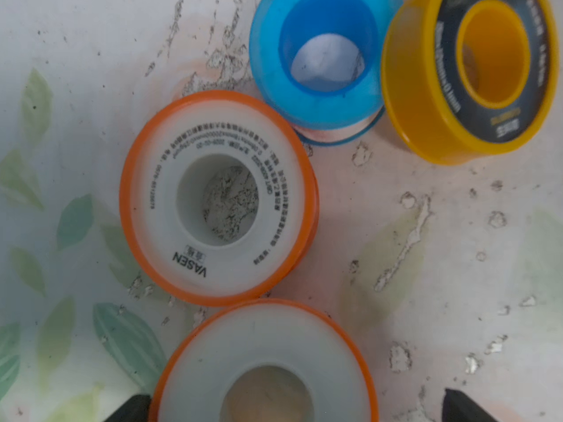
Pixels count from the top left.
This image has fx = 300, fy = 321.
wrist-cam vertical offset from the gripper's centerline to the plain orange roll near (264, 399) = Down by 3.0 cm
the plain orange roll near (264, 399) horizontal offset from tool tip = Left by 1.3 cm
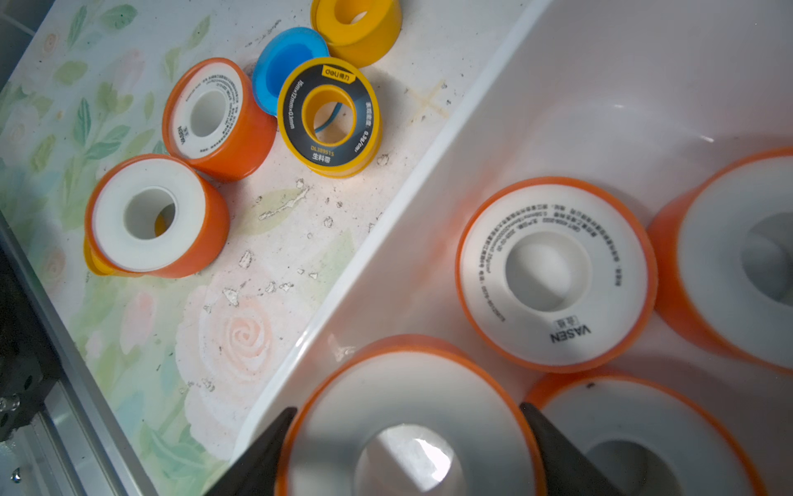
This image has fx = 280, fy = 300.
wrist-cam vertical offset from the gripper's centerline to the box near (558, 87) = Up by 9.6 cm
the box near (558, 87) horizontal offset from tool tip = Right by 7.0 cm
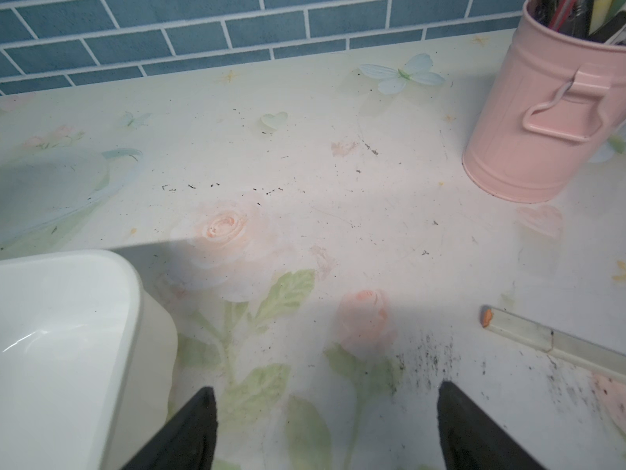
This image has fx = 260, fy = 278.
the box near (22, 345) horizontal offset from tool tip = Left by 22.7 cm
